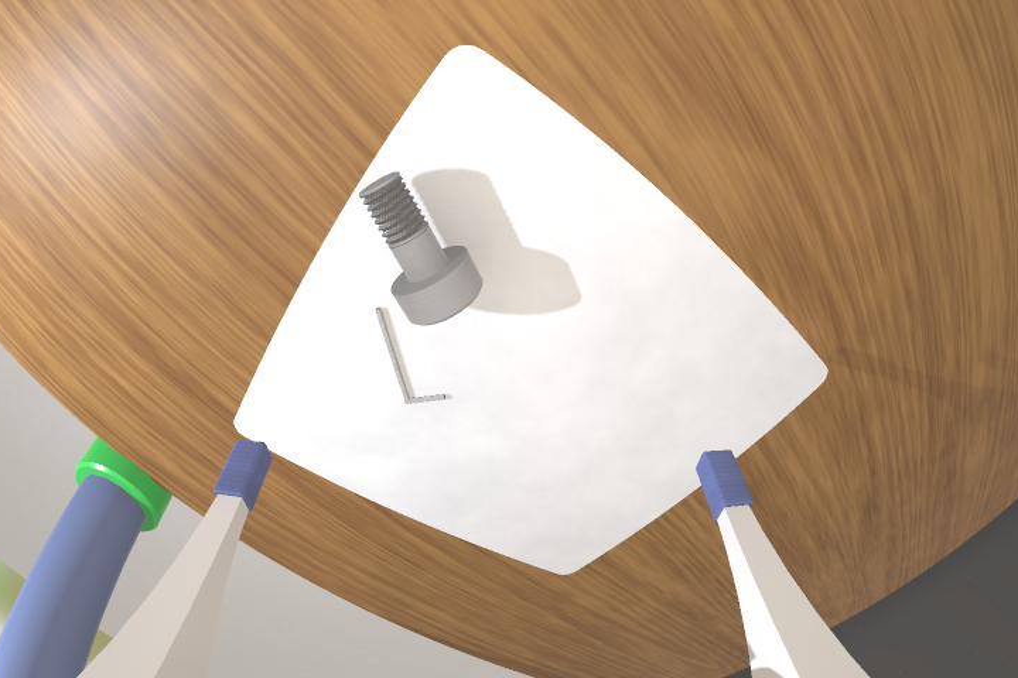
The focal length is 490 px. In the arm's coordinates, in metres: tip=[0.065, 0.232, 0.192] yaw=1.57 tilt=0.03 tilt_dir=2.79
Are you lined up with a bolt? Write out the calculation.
Bolt: at (420, 256)
Where the gripper would land: (485, 245)
Offset right in the picture ≈ -0.027 m
Offset up in the picture ≈ 0.006 m (as if seen from straight overhead; perspective puts the point's pixel below the landing spot)
Picture right, in the arm's axes = (cos(yaw), sin(yaw)) = (cos(1.57), sin(1.57)) = (0.001, 1.000)
Picture up, in the arm's axes = (-sin(yaw), cos(yaw)) = (-1.000, 0.001)
Move = offset right × picture right + offset up × picture up = -0.027 × (0.001, 1.000) + 0.006 × (-1.000, 0.001) = (-0.006, -0.027) m
Goal = tip + move = (0.065, 0.232) + (-0.006, -0.027) = (0.059, 0.205) m
Distance to move = √((-0.006)² + (-0.027)²) = 0.028 m
Lined up (within 0.02 m)? 0.028 ≥ 0.02, so no
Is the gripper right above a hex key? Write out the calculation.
Hex key: at (398, 367)
Where the gripper would land: (485, 245)
Offset right in the picture ≈ -0.046 m
Offset up in the picture ≈ -0.069 m
Picture right, in the arm's axes = (cos(yaw), sin(yaw)) = (cos(1.57), sin(1.57)) = (0.001, 1.000)
Picture up, in the arm's axes = (-sin(yaw), cos(yaw)) = (-1.000, 0.001)
Move = offset right × picture right + offset up × picture up = -0.046 × (0.001, 1.000) + (-0.069) × (-1.000, 0.001) = (0.069, -0.046) m
Goal = tip + move = (0.065, 0.232) + (0.069, -0.046) = (0.134, 0.186) m
Distance to move = √(0.069² + (-0.046)²) = 0.083 m
Lined up (within 0.02 m)? 0.083 ≥ 0.02, so no
